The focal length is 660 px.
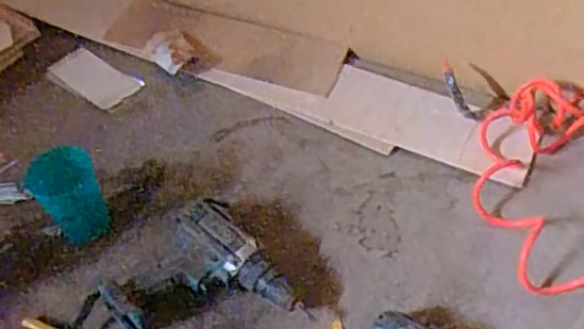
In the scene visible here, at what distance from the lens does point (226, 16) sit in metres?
1.170

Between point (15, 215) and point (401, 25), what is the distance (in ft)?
2.135

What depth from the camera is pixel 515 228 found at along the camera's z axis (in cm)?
84.9

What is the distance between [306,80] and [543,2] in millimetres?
456

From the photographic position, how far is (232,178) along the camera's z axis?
0.924m

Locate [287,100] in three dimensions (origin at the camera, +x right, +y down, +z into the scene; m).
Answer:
(-0.006, -0.100, 1.036)

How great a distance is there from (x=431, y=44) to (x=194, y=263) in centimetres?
53.2

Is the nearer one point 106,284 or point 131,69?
point 106,284

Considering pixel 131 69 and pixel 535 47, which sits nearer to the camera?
pixel 535 47

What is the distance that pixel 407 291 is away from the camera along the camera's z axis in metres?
0.822

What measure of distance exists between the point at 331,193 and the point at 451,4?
354 mm

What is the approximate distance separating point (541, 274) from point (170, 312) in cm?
45.3

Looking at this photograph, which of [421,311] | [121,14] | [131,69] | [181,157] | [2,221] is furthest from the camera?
[121,14]

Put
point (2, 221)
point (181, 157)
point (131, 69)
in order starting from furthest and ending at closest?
point (131, 69) > point (181, 157) > point (2, 221)

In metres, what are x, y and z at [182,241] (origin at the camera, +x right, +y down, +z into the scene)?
(-0.135, 0.094, 0.834)

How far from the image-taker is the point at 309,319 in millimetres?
796

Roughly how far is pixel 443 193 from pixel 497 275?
14.0 cm

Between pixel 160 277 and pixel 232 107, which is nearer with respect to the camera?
pixel 160 277

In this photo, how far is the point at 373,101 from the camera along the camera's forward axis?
1.018 m

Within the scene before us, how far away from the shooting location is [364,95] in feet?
3.374

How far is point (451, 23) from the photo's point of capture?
1025mm

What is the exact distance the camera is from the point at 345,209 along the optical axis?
2.954ft

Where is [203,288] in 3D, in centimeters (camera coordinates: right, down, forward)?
(-10.5, 14.7, 80.4)
